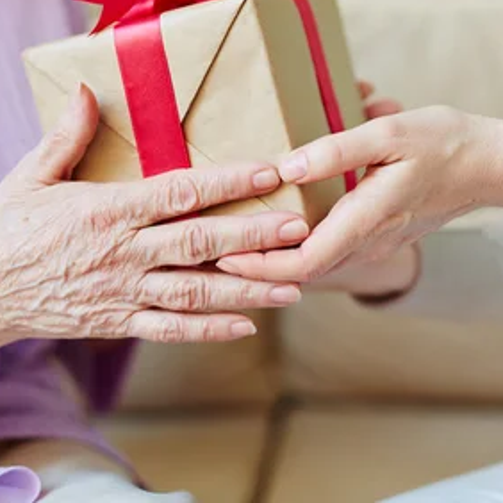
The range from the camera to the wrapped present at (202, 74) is 76 centimeters.
